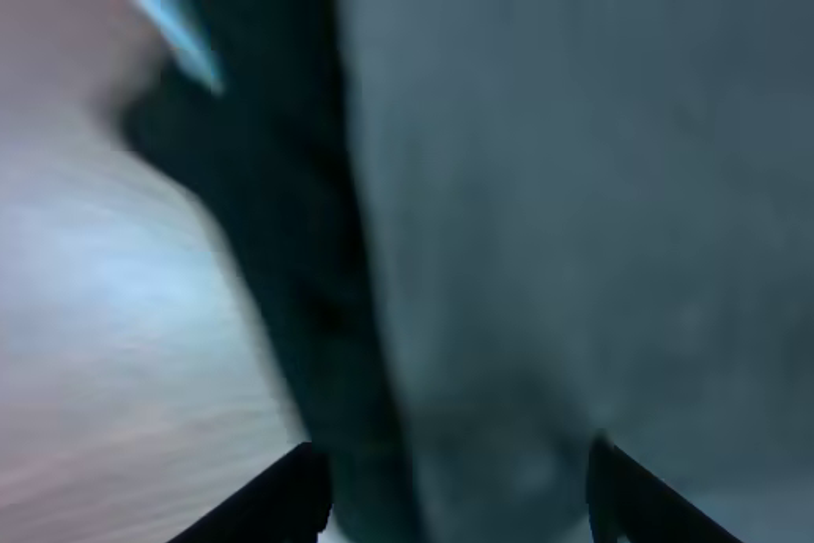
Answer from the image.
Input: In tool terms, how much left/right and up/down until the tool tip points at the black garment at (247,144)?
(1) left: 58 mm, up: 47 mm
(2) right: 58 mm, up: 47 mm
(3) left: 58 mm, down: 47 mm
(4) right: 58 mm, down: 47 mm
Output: (1) left: 58 mm, up: 47 mm
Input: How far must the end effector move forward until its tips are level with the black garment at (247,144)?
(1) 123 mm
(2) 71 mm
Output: (2) 71 mm
